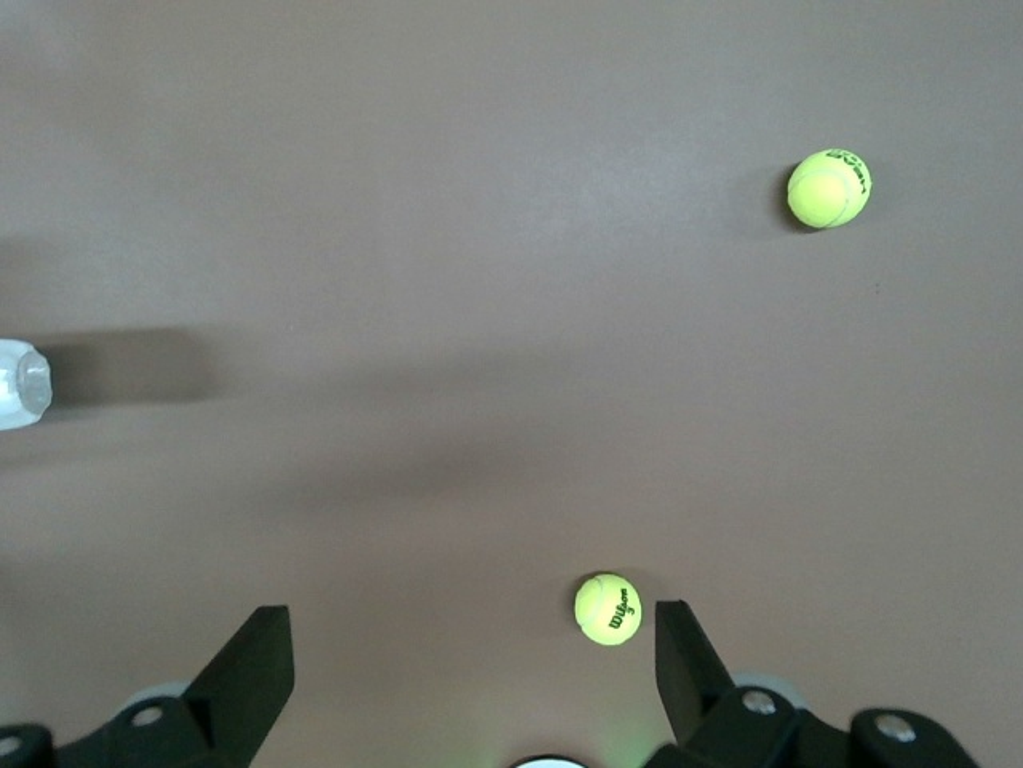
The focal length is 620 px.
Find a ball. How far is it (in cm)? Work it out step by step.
Pixel: (828, 184)
Endpoints: (812, 155), (845, 221)
Span in the image = sqrt((845 - 812)**2 + (221 - 155)**2) = 74 px
True span ~ 6.3 cm
Distance from the camera = focal length * true span / span in the image = 620 * 6.3 / 74 = 52.8 cm
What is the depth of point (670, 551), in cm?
65.6
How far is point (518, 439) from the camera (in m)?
0.637
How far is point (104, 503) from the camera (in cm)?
66.8
